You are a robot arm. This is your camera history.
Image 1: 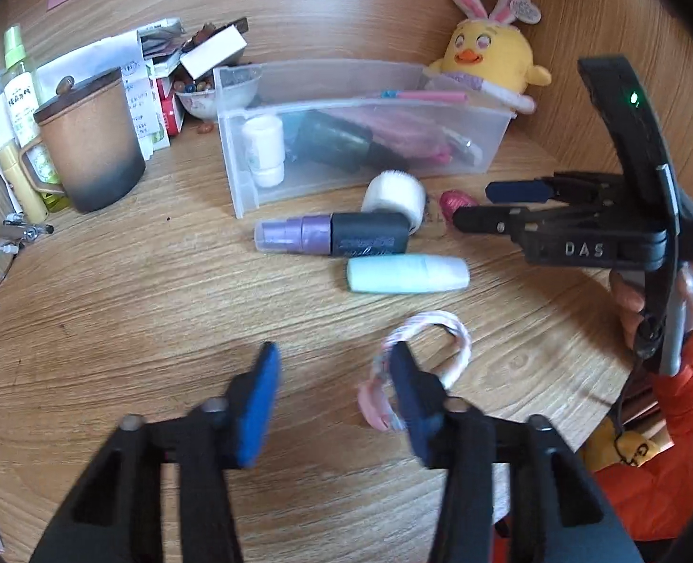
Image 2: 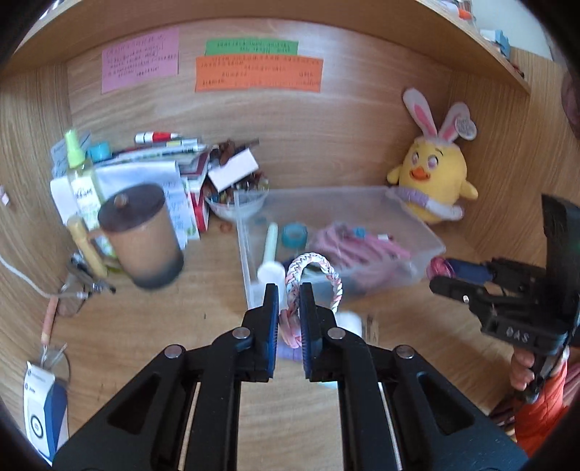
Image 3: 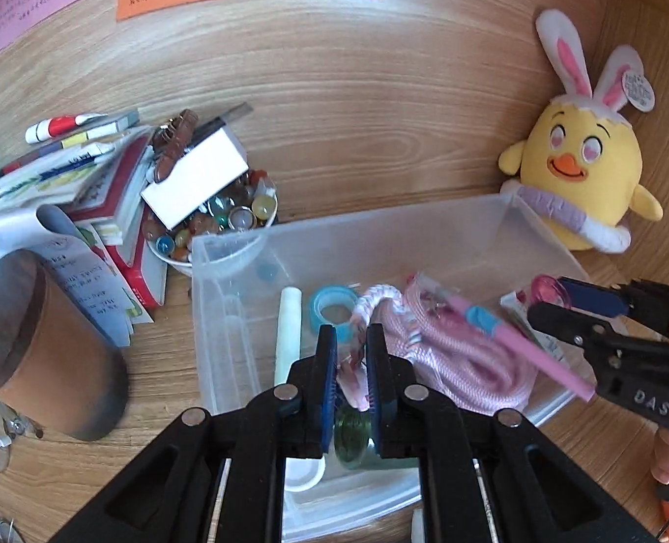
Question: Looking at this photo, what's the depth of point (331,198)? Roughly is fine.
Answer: around 31 cm

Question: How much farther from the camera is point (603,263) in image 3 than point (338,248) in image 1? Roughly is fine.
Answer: 12 cm

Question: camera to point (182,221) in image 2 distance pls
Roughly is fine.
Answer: around 30 cm

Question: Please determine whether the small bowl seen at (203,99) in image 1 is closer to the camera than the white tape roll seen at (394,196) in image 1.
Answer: no

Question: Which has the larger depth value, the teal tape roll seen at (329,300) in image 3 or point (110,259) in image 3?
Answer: the teal tape roll seen at (329,300) in image 3

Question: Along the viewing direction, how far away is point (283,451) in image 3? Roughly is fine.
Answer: around 7 cm

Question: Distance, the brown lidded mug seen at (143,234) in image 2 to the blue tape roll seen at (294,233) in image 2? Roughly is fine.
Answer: around 21 cm

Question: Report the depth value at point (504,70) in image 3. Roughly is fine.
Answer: around 23 cm

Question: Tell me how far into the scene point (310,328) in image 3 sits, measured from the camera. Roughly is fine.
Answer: around 21 cm

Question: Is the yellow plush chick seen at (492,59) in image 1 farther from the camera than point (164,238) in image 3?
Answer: yes

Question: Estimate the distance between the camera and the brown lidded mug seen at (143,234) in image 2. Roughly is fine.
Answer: around 20 cm

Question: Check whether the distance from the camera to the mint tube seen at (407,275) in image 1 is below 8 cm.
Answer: no

